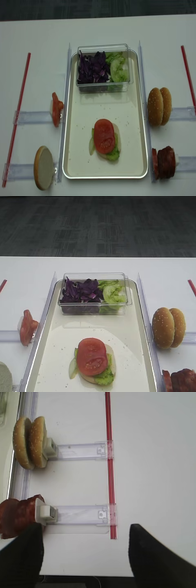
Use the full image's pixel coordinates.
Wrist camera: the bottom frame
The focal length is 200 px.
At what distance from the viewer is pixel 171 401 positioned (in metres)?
0.420

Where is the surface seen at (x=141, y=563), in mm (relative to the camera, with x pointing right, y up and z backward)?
(21, -35, -98)

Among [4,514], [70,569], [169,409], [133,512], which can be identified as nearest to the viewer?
[4,514]

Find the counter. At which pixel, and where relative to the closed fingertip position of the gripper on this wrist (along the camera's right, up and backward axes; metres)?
[159, 465], offset (0.120, 0.075, -0.258)

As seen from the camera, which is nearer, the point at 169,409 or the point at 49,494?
the point at 49,494

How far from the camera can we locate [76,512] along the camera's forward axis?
35.7 cm

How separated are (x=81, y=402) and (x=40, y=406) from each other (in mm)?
92

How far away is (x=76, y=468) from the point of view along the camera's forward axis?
0.383m

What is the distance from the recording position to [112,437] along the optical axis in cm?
40.0

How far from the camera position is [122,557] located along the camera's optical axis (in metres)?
0.334

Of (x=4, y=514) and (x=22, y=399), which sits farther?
(x=22, y=399)

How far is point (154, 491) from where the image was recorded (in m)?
0.364

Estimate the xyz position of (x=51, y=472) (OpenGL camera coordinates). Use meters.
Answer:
(-0.091, 0.033, -0.383)

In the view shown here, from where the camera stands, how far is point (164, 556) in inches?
3.28

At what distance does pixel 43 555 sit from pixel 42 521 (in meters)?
0.211

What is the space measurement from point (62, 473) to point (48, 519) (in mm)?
95

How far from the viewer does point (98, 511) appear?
35.6 cm

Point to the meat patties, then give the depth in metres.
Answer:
[16, 516], 0.304 metres

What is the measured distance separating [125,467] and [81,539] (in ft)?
0.508
